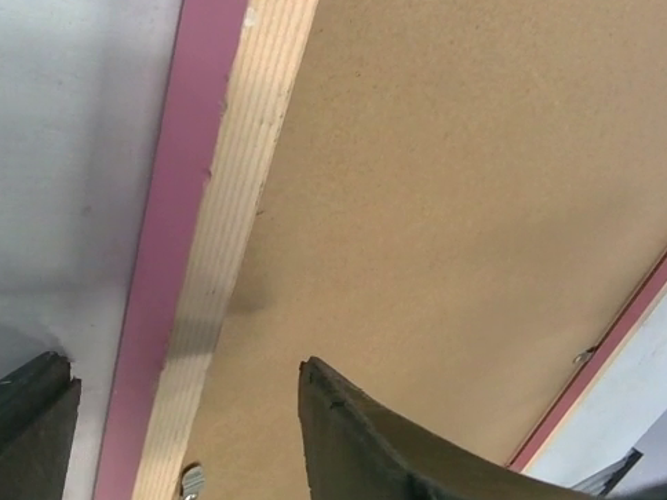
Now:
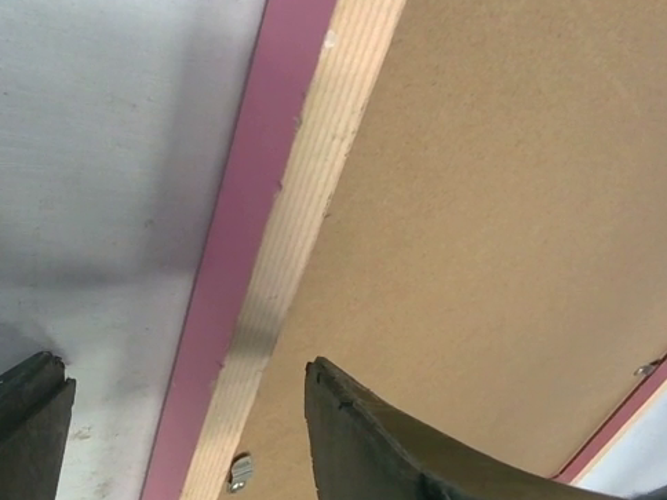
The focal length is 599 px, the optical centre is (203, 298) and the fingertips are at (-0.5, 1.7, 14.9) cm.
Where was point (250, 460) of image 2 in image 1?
[200, 470]
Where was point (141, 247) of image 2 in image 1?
[71, 246]
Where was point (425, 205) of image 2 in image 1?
[359, 200]
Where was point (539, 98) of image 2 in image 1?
[462, 90]
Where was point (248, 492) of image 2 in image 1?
out of view
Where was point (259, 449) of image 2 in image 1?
[209, 458]
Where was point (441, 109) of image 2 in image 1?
[368, 101]
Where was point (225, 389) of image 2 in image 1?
[167, 395]
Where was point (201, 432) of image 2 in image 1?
[145, 442]
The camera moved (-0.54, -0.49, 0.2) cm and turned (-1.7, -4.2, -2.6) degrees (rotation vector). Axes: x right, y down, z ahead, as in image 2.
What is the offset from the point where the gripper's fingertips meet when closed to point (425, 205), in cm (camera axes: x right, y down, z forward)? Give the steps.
Same point in image 1: (359, 200)
Lens distortion: small
With the camera's turn undone = (359, 200) rotated by (1.7, 4.2, 2.6) degrees = (413, 188)
Shift in y = 188 - 205 = -17 px
Pixels from centre = 188 - 298 = -110 px
Depth = (focal length × move down - pixels from centre × move ahead) / shift = (599 × (-0.49) - (-110) × 0.2) / (-17) = (-293.51 - (-22)) / (-17) = -271.51 / (-17) = 16.0 cm
Right of the camera = (x - centre x) × depth / focal length = (425 - 203) × 16.0 / 599 = 5.9 cm
Down from the camera = (y - centre y) × depth / focal length = (205 - 298) × 16.0 / 599 = -2.5 cm
From the fingertips = (right, down, depth) - fingertips = (5.9, -2.5, 16.0) - (-0.5, 1.7, 14.9) = (6.4, -4.2, 1.1) cm
Between the fingers? no
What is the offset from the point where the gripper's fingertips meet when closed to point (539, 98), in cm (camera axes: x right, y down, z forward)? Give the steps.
Same point in image 1: (462, 90)
Lens distortion: too large to triangulate
Estimated depth ≈ 16.0 cm
Right of the camera = (x - centre x) × depth / focal length = (539 - 203) × 16.0 / 599 = 9.0 cm
Down from the camera = (y - centre y) × depth / focal length = (98 - 298) × 16.0 / 599 = -5.3 cm
From the fingertips = (right, down, depth) - fingertips = (9.0, -5.3, 16.0) - (-0.5, 1.7, 14.9) = (9.5, -7.0, 1.1) cm
Between the fingers? no
